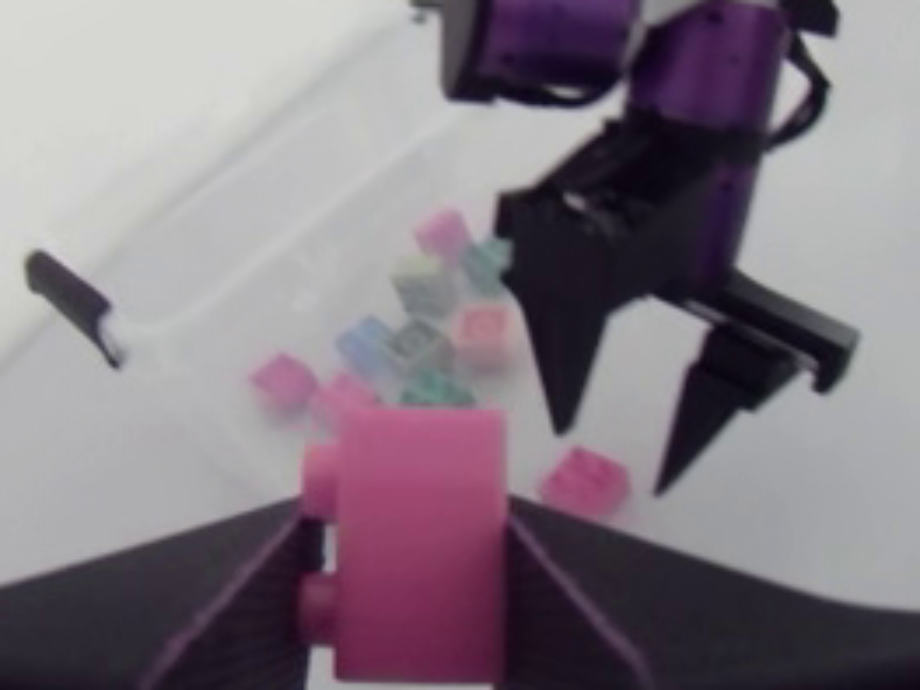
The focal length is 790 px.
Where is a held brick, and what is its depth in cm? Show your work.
Location: (428, 544)
Opposite edges: (406, 680), (418, 410)
Apparent size = √((418 - 406)² + (680 - 410)²) = 270 px
True size ≈ 3.4 cm
Depth = focal length × true size / apparent size = 790 × 3.4 / 270 = 9.9 cm
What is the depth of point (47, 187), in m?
0.685
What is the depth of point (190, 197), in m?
0.453
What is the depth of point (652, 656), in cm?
4.6
